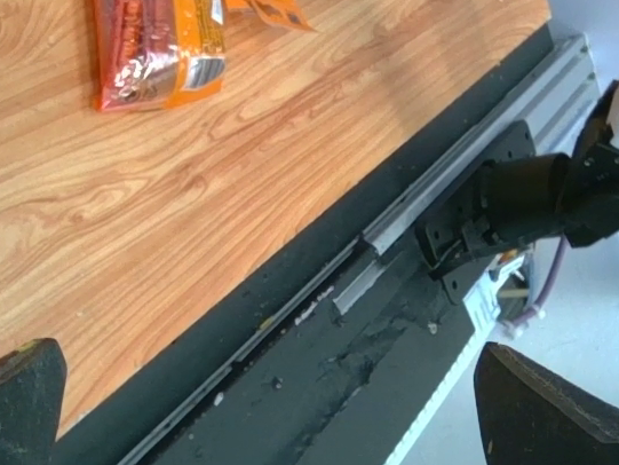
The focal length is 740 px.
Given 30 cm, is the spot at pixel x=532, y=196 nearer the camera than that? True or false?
False
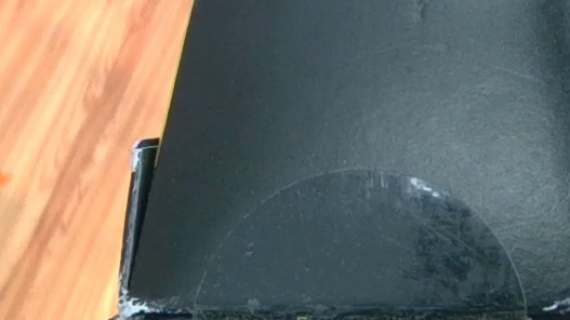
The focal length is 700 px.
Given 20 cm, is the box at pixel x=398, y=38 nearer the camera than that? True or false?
True
